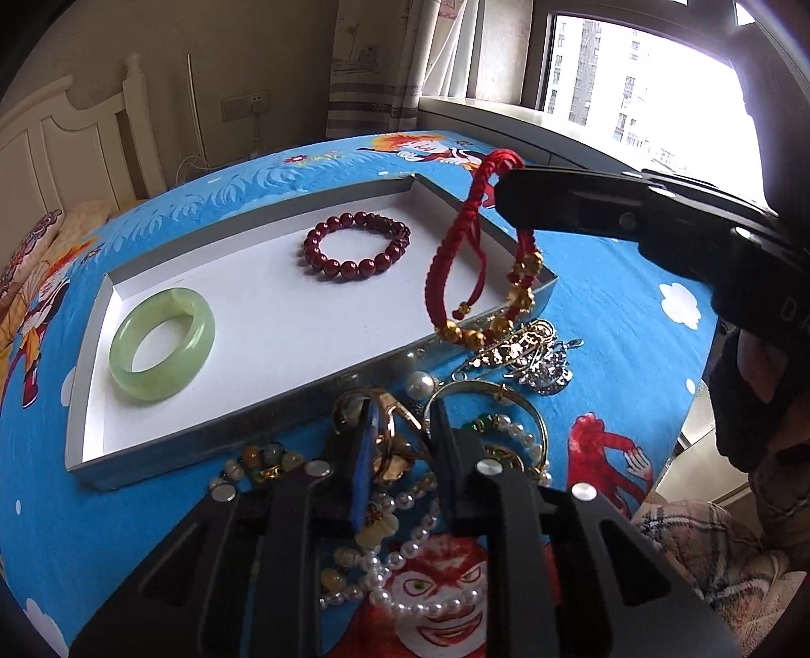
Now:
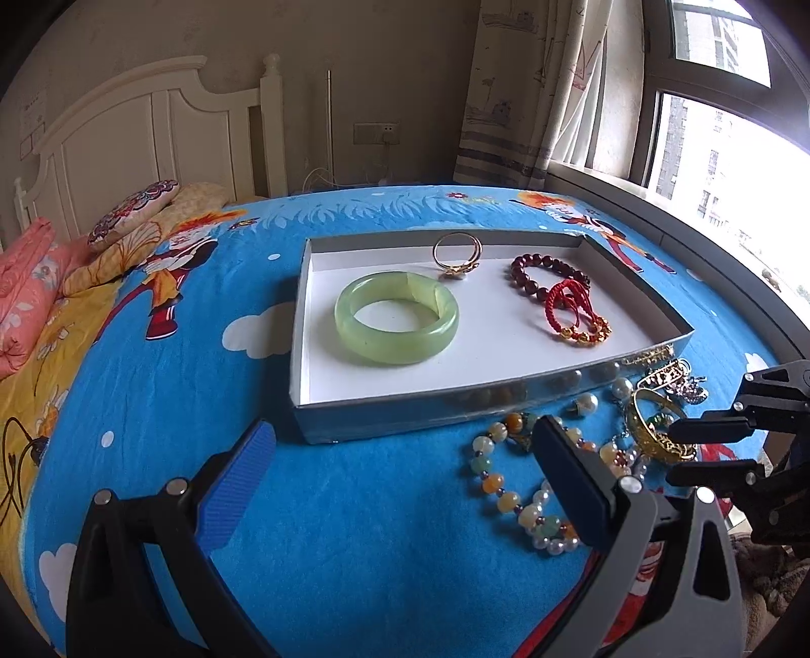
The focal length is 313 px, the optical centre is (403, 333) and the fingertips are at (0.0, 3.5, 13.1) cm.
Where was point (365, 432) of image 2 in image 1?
[139, 475]
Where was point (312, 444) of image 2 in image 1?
[107, 491]
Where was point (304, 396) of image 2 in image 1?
[87, 452]
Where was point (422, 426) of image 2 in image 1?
[186, 463]
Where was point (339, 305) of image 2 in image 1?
[111, 348]
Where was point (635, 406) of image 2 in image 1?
[442, 408]
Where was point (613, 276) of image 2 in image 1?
[451, 218]
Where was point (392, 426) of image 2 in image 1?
[158, 467]
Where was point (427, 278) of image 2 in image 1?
[190, 290]
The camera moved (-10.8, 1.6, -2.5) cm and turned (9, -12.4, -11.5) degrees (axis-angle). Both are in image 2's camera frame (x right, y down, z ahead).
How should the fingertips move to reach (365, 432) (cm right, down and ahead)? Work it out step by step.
In image 1: (139, 475)
Lens distortion: too large to triangulate
Depth by eye ≈ 13.8 cm
Right of the camera ≈ -1.7 cm
Down from the camera ≈ 4.6 cm
From the fingertips = (right, down, depth) - fingertips = (-1.7, 4.6, 13.8) - (0.0, 3.5, 13.1) = (-1.7, 1.1, 0.7) cm
Between the fingers? maybe
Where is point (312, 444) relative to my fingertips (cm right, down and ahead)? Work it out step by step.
In image 1: (107, 491)
Lens distortion: too large to triangulate
Depth by eye ≈ 13.7 cm
Right of the camera ≈ -4.3 cm
Down from the camera ≈ 5.2 cm
From the fingertips = (right, down, depth) - fingertips = (-4.3, 5.2, 13.7) - (0.0, 3.5, 13.1) = (-4.3, 1.7, 0.6) cm
Between the fingers? no
